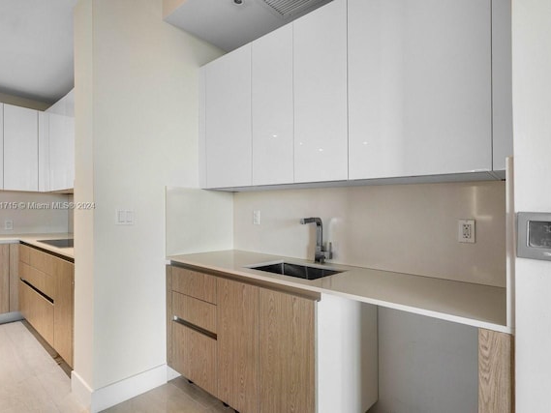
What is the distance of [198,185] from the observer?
2.47 metres

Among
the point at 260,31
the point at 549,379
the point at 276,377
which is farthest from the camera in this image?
the point at 260,31

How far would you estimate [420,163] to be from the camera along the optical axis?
133 centimetres

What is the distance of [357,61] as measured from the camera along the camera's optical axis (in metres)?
1.53

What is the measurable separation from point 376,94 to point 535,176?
79cm

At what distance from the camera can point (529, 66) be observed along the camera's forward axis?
33.7 inches

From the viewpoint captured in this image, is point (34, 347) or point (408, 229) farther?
point (34, 347)

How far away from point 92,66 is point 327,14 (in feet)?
4.58

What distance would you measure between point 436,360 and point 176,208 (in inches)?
72.4

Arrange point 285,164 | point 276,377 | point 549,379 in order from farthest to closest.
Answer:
point 285,164
point 276,377
point 549,379

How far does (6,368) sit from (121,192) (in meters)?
1.69

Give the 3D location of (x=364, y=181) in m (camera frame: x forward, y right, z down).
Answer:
(1.62, 0.45, -0.13)

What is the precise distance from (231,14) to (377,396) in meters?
2.54

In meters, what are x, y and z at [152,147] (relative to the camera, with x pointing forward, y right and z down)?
(2.22, -0.83, -0.40)

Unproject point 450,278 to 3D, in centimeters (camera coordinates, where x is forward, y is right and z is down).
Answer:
(154, 85, 35)

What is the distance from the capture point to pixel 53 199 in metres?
4.18

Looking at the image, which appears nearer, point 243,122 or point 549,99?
point 549,99

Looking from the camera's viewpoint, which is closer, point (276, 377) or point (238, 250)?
point (276, 377)

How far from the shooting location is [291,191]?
2.26 m

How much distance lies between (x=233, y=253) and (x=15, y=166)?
2.85 meters

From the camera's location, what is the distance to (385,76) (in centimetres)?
143

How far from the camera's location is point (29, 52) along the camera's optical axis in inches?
112

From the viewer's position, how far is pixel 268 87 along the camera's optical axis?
6.37ft
